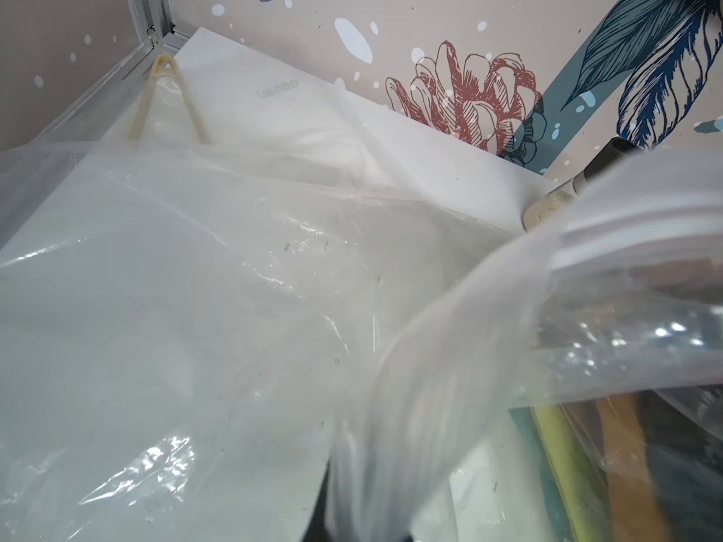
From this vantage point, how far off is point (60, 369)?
~0.207 m

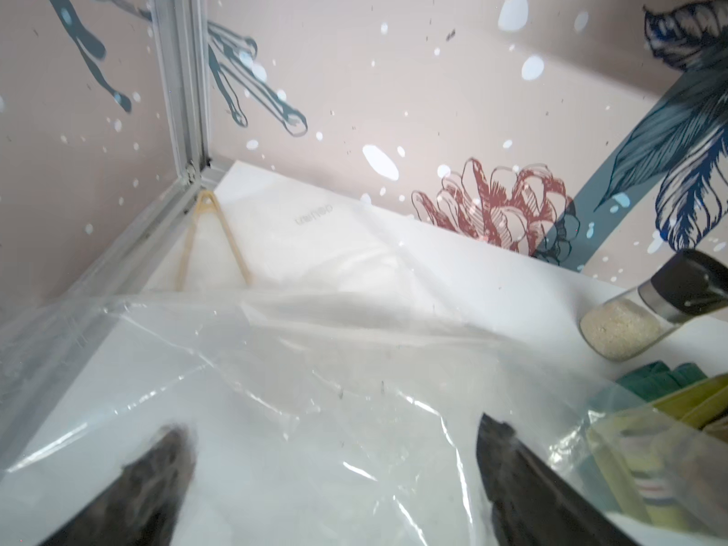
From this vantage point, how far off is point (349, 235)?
~0.401 m

